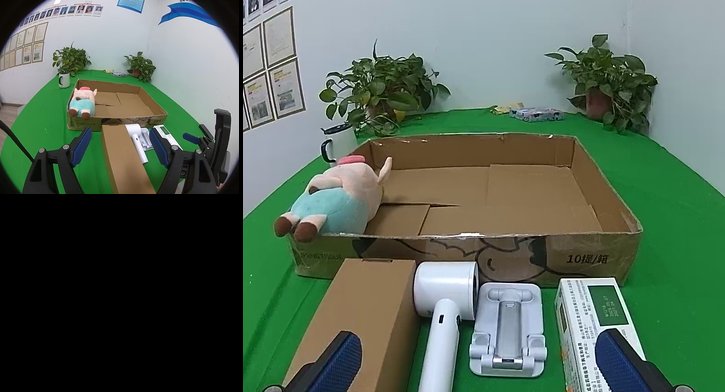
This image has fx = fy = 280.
viewer distance to the cardboard tray seen at column 610, row 205 = 35 cm
camera-to-green table seen at column 707, row 275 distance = 30 cm
pixel column 669, row 85 depth estimate = 82 cm
the white hair dryer seen at column 442, row 320 or the plush pig seen at column 334, row 201 farther away = The plush pig
